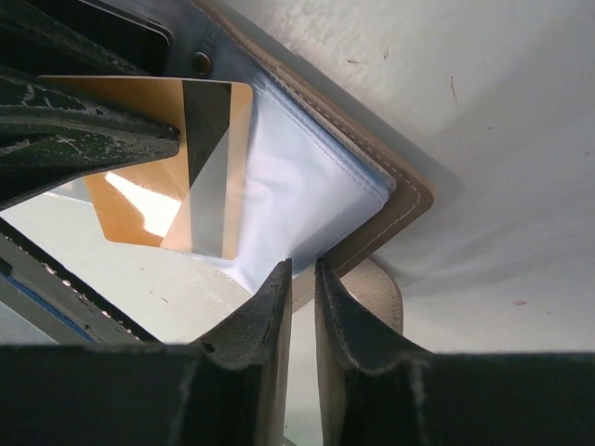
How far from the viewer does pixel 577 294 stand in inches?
4.77

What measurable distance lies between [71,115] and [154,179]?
0.162ft

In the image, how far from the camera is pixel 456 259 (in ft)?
0.432

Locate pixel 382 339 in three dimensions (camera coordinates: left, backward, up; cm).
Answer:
(-1.7, -7.7, -2.3)

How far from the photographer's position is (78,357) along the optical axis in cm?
3.2

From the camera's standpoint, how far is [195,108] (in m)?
0.116

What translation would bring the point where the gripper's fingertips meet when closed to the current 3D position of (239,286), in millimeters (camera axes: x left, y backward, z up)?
(30, -46, -14)

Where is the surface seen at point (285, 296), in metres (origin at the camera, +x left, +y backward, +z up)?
(0.003, -0.108, -0.020)

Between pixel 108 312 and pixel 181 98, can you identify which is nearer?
pixel 181 98

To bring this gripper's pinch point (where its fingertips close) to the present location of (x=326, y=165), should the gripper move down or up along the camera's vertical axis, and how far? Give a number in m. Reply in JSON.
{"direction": "up", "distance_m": 0.034}

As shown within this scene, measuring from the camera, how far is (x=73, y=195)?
0.202m

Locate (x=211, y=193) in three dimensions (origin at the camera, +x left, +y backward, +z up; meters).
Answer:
(0.030, -0.143, 0.010)

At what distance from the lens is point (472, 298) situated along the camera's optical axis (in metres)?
0.140

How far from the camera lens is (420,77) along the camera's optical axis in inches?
3.96

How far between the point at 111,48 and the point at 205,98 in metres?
0.030

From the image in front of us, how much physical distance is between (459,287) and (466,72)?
0.246 ft

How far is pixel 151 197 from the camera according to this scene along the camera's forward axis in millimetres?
147

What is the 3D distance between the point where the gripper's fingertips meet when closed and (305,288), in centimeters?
2.0

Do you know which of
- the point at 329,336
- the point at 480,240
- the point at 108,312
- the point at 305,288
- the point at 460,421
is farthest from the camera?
the point at 108,312

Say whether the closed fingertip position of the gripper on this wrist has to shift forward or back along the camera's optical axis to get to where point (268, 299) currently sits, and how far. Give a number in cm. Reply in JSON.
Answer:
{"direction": "back", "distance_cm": 4.7}

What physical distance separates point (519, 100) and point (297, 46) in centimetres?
5.8

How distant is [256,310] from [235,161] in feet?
0.184

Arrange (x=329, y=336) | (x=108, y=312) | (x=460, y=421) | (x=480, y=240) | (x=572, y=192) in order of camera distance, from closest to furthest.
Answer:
(x=460, y=421) → (x=329, y=336) → (x=572, y=192) → (x=480, y=240) → (x=108, y=312)

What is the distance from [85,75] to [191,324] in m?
0.173

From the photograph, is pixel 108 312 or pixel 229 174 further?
pixel 108 312

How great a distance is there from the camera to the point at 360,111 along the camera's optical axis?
113 millimetres

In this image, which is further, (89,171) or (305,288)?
(305,288)
